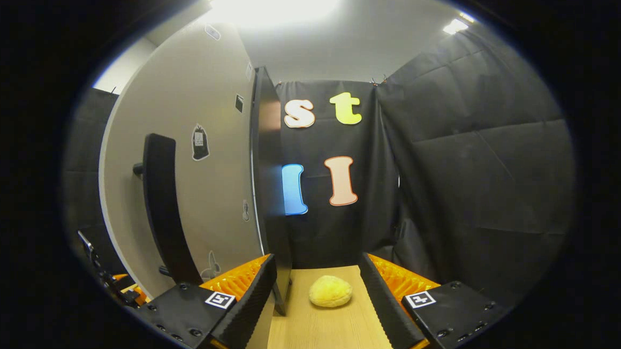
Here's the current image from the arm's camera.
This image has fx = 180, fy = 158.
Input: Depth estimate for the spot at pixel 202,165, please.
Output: Estimated at 0.176 metres.
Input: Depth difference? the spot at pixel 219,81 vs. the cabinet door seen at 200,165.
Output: The gap is 0.029 metres.
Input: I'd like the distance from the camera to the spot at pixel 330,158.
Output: Looks like 0.807 metres.
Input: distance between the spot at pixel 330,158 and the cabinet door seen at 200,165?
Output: The distance is about 0.676 metres.
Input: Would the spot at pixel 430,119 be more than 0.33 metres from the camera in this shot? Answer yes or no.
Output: yes
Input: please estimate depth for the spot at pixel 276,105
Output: 0.561 metres from the camera.
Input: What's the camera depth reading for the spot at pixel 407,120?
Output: Estimated at 0.609 metres.
